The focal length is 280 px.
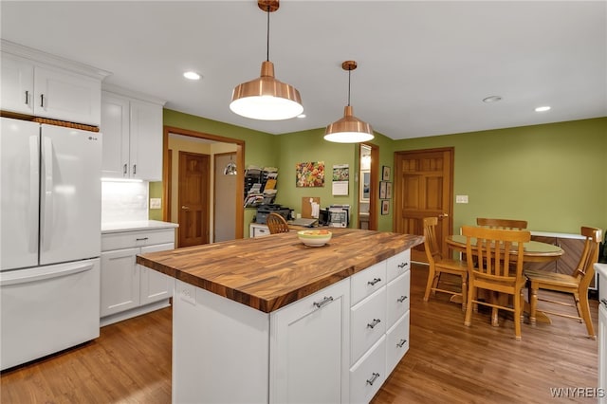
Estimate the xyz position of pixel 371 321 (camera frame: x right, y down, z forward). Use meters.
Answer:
(0.39, 0.68, 1.61)

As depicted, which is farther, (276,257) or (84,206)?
(84,206)

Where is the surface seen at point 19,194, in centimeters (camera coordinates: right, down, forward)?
(-201, -5, 201)

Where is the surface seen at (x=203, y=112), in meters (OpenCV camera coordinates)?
(-1.29, -1.15, 3.64)

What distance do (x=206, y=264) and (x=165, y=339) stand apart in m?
1.57

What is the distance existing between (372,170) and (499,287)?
2785mm

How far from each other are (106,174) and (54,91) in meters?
0.85

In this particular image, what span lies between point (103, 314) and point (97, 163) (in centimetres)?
137

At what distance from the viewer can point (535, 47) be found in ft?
6.49

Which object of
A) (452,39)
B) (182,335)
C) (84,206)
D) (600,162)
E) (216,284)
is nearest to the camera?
(216,284)

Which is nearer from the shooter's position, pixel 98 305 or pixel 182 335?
pixel 182 335

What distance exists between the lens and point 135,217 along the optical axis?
3.27m

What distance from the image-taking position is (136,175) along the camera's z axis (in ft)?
9.97

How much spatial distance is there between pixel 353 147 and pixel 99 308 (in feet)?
11.7

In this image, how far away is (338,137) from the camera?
222cm

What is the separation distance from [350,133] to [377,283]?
3.47ft

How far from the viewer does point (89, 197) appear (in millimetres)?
2354

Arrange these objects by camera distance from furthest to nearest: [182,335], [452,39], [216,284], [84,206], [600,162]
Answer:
[600,162]
[84,206]
[452,39]
[182,335]
[216,284]

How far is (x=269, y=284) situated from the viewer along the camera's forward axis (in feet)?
3.61

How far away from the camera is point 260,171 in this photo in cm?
475

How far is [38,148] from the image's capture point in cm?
207

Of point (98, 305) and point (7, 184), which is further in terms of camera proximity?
point (98, 305)

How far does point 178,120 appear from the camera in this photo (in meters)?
3.61
